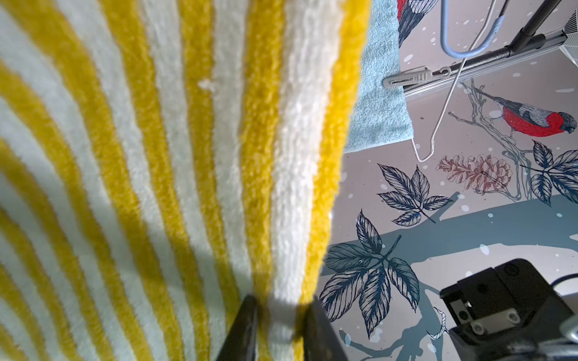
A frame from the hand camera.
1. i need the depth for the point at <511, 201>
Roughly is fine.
67cm.
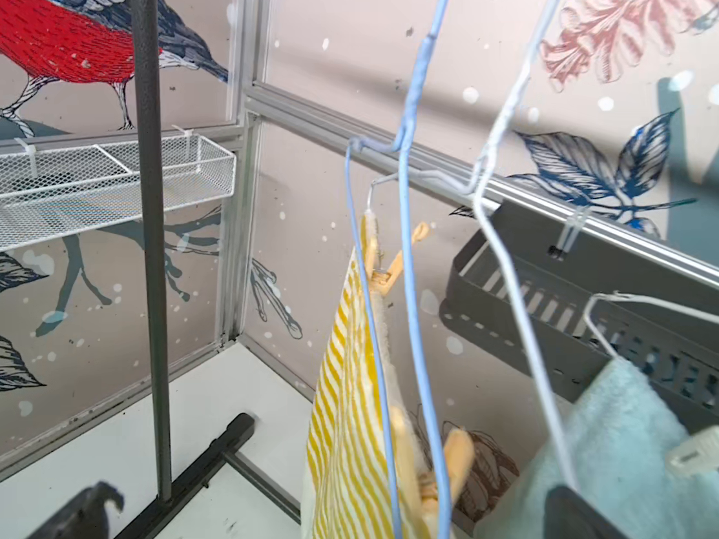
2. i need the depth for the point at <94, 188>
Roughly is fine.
48cm.
